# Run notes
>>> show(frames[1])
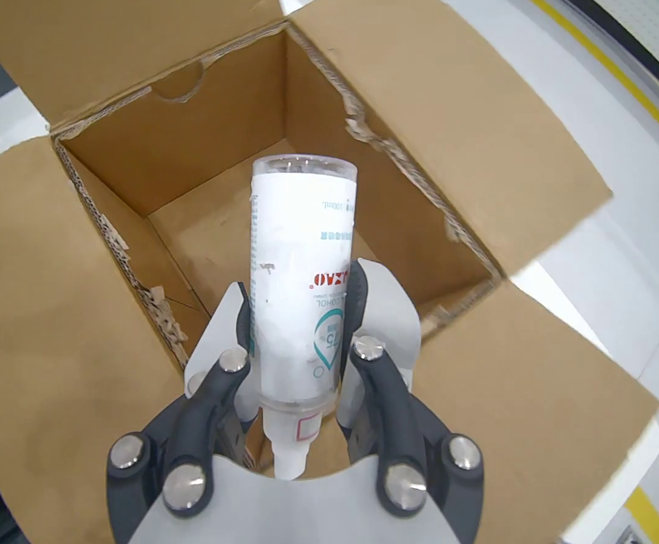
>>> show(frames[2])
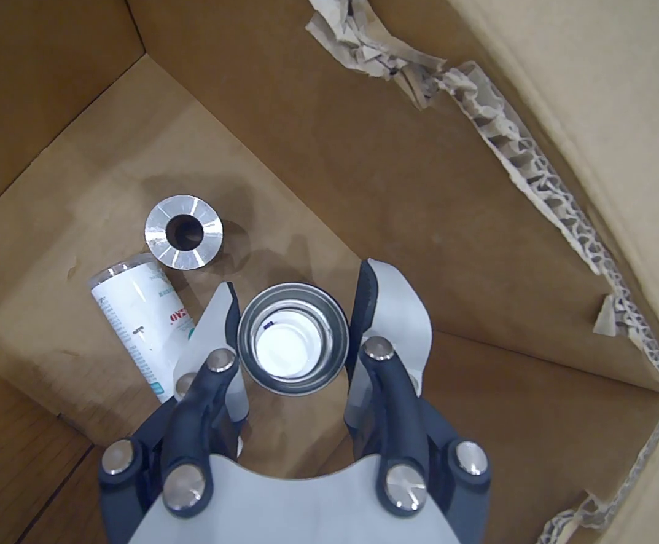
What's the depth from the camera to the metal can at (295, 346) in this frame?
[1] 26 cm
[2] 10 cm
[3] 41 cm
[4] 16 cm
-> 2
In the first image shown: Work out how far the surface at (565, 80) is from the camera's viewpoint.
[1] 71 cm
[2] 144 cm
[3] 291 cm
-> 2
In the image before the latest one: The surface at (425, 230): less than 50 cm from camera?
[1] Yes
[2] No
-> 1
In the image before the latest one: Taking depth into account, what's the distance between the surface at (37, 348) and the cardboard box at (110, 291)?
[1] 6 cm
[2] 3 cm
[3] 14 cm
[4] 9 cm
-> 1
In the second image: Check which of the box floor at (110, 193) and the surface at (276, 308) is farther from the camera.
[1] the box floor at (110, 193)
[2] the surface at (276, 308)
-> 1
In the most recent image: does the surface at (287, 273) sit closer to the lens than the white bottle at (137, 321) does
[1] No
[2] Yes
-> 1
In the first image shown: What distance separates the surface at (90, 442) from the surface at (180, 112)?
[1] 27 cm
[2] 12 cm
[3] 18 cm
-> 1
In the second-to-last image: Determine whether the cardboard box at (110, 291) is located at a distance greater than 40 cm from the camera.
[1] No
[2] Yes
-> 1
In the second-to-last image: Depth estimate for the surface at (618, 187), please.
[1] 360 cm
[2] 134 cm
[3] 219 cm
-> 2
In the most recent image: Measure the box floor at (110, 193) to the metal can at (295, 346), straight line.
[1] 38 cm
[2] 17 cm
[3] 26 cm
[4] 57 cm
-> 2
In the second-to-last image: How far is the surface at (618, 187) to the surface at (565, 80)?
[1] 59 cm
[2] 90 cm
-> 1
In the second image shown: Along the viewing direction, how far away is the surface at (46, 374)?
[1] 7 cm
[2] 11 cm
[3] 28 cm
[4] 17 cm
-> 4
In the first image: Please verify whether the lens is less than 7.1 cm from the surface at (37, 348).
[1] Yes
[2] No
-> 2
